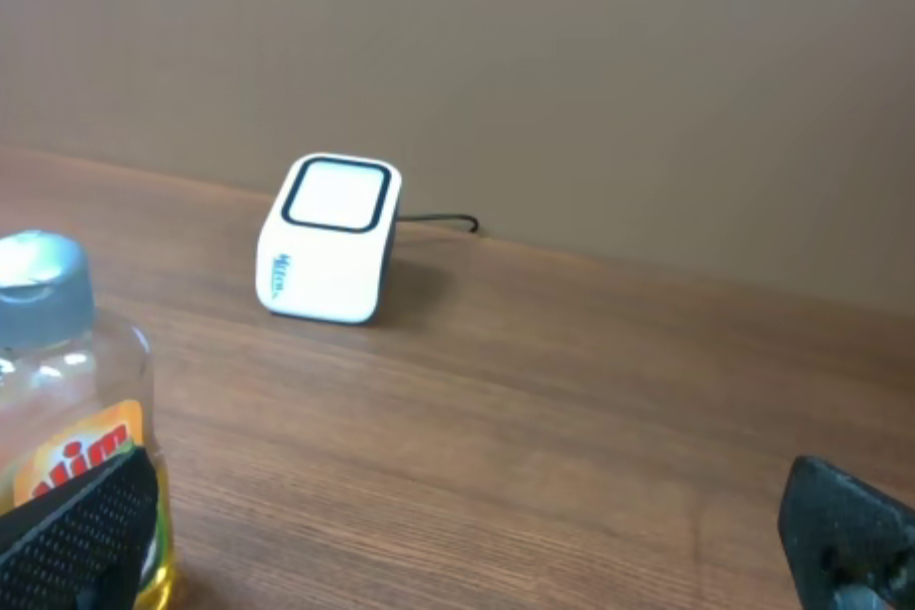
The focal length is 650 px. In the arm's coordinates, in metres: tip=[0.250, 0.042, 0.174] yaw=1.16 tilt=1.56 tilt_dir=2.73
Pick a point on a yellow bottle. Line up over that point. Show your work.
Yellow bottle: at (46, 389)
Going straight down, the gripper lands: below the image
Error right in the image: about -0.122 m
Error up in the image: about 0.087 m
Image right, in the arm's axes = (cos(yaw), sin(yaw)) = (cos(1.16), sin(1.16)) = (0.399, 0.917)
Image up, in the arm's axes = (-sin(yaw), cos(yaw)) = (-0.917, 0.399)
Move = error right * image right + error up * image up = -0.122 * (0.399, 0.917) + 0.087 * (-0.917, 0.399) = (-0.128, -0.077) m
Goal = tip + move = (0.250, 0.042) + (-0.128, -0.077) = (0.122, -0.035) m
Distance to move = sqrt((-0.128)^2 + (-0.077)^2) = 0.149 m
Lined up before the move (within 0.02 m)? 0.149 >= 0.02, so no
